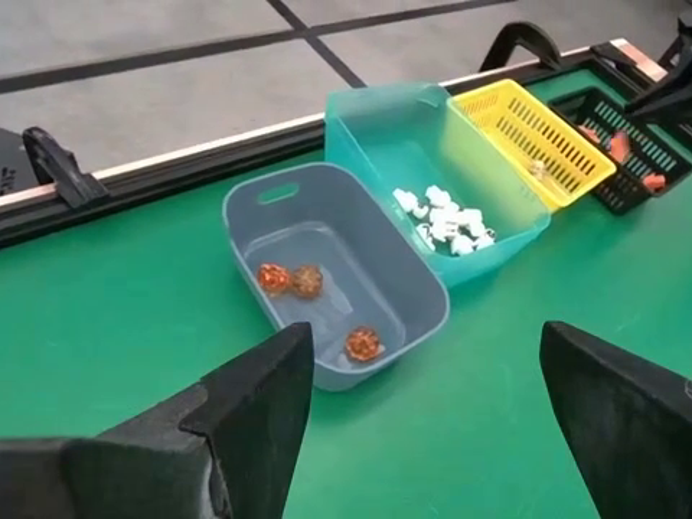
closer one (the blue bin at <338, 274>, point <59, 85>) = blue bin at <338, 274>
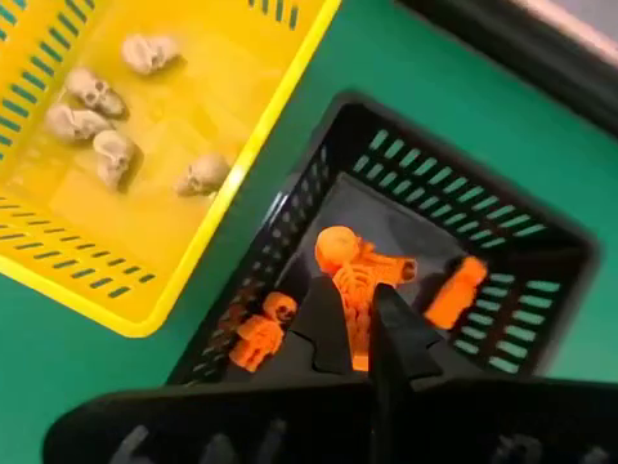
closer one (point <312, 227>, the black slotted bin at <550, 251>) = black slotted bin at <550, 251>
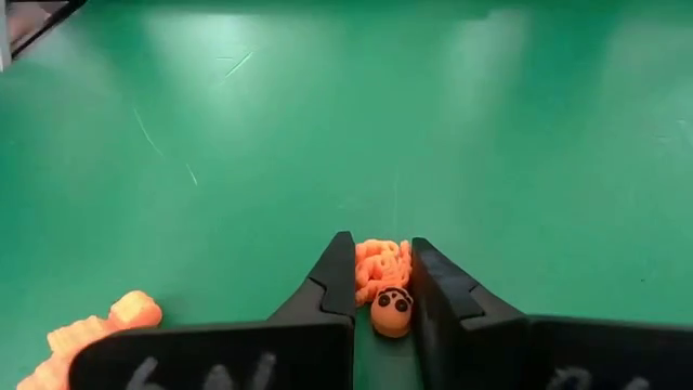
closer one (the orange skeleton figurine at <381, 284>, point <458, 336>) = point <458, 336>
